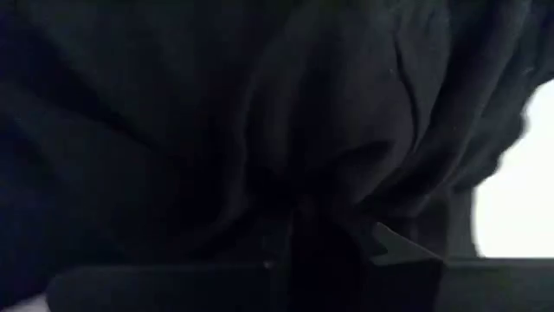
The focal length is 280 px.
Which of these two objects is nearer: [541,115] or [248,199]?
[248,199]

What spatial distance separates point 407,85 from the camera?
112 mm

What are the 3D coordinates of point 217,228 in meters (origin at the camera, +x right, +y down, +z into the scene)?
(-0.022, 0.028, 0.105)

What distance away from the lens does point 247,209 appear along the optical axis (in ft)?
0.345

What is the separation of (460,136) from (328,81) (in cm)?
7.5

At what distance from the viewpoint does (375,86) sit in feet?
0.348

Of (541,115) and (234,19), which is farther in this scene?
(541,115)

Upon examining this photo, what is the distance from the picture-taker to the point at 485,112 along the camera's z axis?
0.141m

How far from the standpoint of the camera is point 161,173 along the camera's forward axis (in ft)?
0.337

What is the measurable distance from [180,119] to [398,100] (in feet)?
0.277

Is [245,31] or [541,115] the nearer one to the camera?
[245,31]

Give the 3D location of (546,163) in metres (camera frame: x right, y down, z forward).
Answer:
(0.169, 0.005, 0.174)

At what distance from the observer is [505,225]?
0.554 feet

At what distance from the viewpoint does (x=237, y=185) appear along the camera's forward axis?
0.103 metres

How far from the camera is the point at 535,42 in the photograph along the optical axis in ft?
0.473

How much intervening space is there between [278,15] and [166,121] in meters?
0.054

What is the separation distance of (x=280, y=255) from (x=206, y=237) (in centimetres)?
5.4

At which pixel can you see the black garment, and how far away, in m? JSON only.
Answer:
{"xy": [298, 195], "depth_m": 0.105}
